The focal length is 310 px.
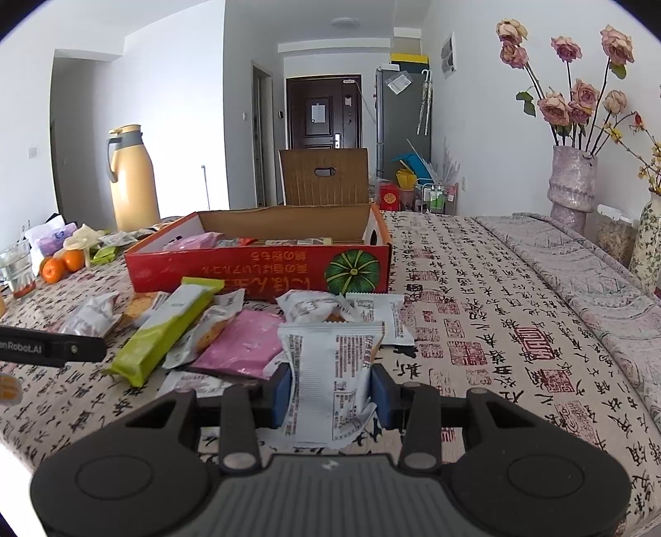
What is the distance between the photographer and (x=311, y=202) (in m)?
1.266

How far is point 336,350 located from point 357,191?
4.142 feet

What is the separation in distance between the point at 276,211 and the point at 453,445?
0.446 meters

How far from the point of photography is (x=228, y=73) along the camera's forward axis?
225.1 centimetres

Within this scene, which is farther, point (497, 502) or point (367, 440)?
point (367, 440)

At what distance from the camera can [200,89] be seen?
7.231ft

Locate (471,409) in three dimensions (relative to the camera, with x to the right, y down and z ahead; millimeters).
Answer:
(40, 32, 79)

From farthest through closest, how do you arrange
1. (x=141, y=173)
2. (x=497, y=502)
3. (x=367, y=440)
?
(x=141, y=173)
(x=367, y=440)
(x=497, y=502)

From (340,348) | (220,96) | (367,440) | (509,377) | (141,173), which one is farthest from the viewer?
(220,96)

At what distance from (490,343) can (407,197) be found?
79.39 inches

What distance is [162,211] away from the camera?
2.820 m

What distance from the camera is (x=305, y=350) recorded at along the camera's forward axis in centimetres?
12.1

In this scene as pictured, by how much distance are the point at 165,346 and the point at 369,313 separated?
18.6 centimetres

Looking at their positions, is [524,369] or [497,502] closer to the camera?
[497,502]

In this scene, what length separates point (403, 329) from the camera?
271 millimetres

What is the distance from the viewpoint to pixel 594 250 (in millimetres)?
439

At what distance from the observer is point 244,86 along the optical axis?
265.9cm

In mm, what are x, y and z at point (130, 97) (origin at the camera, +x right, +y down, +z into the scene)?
(-2144, -2141, 2213)

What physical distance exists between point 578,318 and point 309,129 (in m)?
4.806

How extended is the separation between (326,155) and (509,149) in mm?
817

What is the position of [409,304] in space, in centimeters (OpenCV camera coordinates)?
(8.6, 0.7, 33.4)

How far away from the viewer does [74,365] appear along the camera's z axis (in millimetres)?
229

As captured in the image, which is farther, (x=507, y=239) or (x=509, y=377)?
(x=507, y=239)
